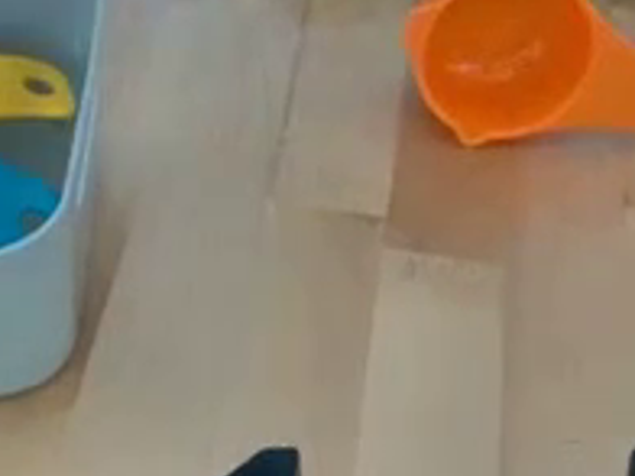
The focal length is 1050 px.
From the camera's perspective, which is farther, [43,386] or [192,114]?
[192,114]

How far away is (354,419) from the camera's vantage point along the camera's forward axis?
0.348m

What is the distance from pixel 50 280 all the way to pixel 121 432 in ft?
0.204

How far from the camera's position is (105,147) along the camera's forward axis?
0.420 metres

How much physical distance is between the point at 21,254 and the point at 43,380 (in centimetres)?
6.7

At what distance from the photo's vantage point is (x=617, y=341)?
0.378 metres

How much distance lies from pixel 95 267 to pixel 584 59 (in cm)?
20.7

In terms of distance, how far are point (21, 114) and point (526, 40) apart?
20.5 centimetres

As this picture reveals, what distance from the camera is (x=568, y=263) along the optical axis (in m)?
0.401

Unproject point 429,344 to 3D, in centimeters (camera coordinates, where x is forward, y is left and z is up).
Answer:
(37.0, -4.0, -3.8)

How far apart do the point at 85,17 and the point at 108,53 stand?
10.2 centimetres

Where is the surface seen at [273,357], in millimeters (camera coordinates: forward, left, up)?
(362, 15, -42)

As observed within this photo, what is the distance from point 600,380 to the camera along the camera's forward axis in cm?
36.6

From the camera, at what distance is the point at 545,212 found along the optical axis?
41.8cm

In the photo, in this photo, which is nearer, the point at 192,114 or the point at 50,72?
the point at 50,72

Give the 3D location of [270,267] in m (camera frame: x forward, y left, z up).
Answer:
(0.388, 0.017, -0.011)

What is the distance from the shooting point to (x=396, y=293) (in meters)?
0.384

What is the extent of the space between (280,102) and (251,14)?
0.188 feet

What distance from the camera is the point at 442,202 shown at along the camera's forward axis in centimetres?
41.6

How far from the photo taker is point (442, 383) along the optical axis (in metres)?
0.360
